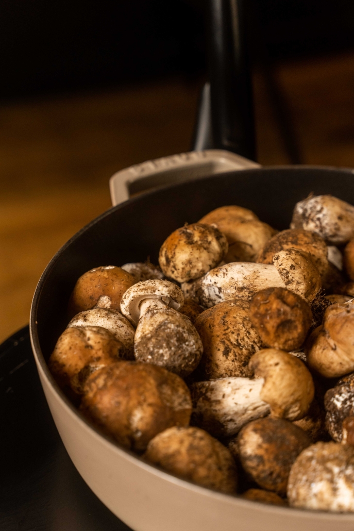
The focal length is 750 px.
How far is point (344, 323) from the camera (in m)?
0.354
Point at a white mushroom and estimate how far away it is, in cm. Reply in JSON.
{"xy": [162, 326], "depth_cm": 35.7}
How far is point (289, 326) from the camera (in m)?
0.353
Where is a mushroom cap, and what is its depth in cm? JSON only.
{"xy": [135, 402], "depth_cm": 32.0}
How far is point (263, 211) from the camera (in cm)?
53.1
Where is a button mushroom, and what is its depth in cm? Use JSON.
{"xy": [253, 394], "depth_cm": 35.1}
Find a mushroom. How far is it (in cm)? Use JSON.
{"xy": [257, 279], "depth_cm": 41.1}
